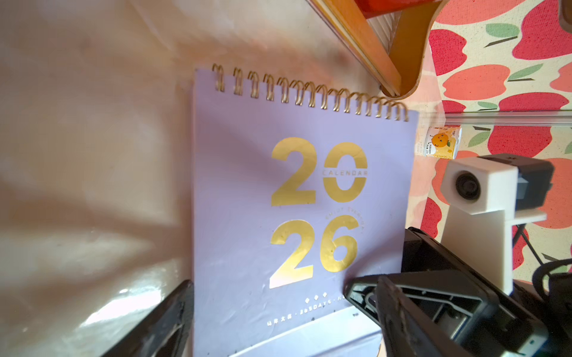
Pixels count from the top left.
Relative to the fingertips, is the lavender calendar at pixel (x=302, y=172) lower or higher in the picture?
In the picture, the lavender calendar at pixel (x=302, y=172) appears higher than the fingertips.

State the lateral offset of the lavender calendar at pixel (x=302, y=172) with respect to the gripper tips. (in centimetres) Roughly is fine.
1 centimeter right.

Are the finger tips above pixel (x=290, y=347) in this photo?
Yes.

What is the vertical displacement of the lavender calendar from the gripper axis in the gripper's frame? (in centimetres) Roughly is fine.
4 centimeters up.

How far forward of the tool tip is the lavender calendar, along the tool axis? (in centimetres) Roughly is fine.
About 4 centimeters.

